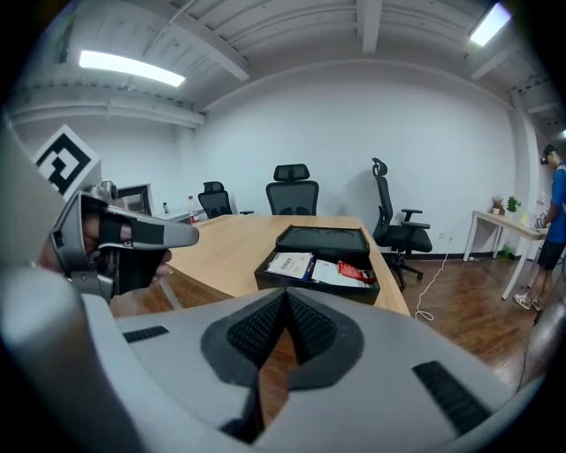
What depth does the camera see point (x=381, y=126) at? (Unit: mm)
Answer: 1144 millimetres
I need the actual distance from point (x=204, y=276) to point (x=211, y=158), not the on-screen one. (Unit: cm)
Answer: 259.5 centimetres
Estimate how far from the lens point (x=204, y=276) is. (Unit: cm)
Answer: 33.8 centimetres
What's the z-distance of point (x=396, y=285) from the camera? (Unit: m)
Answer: 0.248 metres
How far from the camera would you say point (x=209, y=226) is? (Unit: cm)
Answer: 89.0 centimetres
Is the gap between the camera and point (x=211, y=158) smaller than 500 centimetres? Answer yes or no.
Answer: yes
